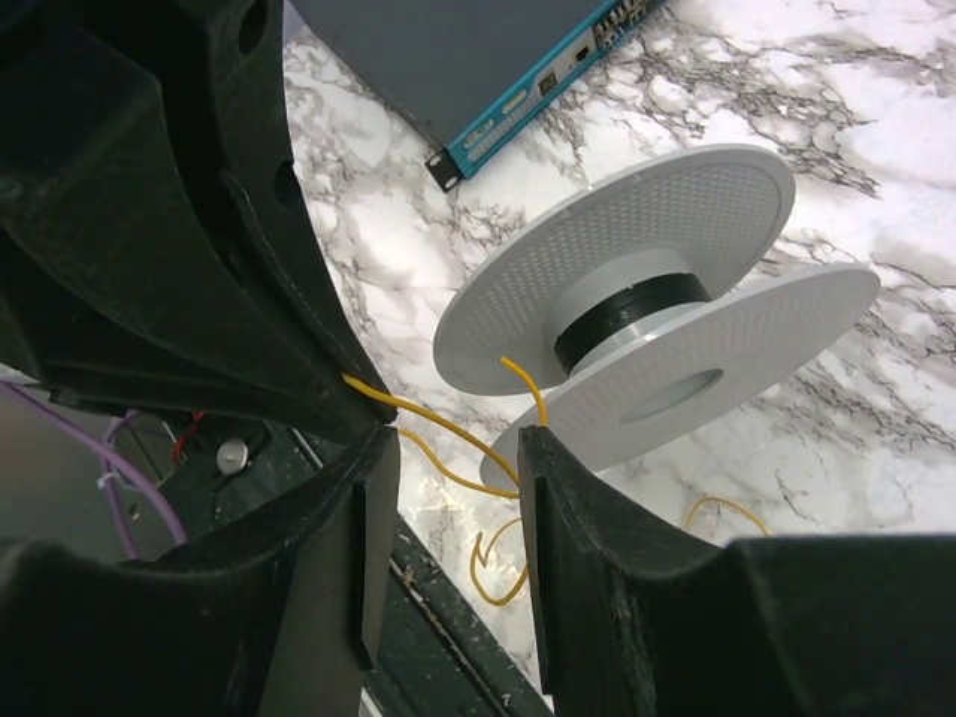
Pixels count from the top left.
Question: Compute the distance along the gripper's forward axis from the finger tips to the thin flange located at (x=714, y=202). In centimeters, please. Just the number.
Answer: 14.2

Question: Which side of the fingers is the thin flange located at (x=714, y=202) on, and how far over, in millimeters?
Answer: right by 112

